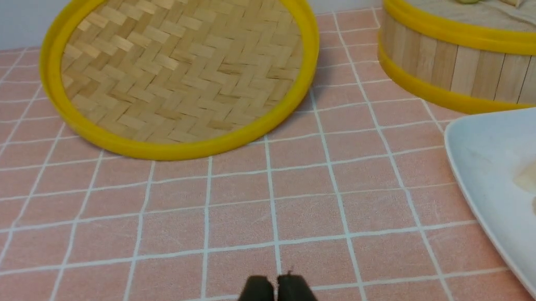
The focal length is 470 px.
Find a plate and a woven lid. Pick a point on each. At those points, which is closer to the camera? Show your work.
Plate: pixel (497, 141), depth ≈ 35.2 cm
Woven lid: pixel (180, 66), depth ≈ 46.8 cm
Comparison: 35.2 < 46.8
Closer to the camera: plate
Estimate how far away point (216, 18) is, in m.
0.49
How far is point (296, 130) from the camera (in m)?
0.41
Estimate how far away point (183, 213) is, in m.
0.34
